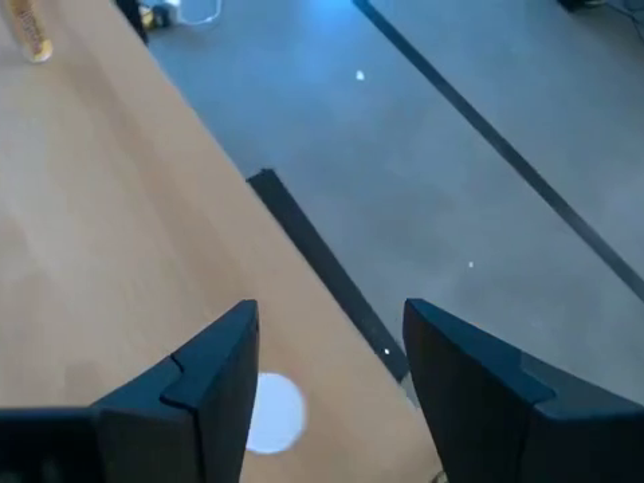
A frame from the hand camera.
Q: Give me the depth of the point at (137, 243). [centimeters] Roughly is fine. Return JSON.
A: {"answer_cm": 23}
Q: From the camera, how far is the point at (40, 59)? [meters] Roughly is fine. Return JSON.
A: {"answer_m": 0.26}
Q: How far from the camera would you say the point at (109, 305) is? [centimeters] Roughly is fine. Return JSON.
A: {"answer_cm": 21}
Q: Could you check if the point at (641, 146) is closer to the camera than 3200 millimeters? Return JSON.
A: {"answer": true}
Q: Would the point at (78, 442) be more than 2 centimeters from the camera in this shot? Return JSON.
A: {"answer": true}
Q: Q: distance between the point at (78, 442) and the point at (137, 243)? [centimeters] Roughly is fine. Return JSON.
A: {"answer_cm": 21}
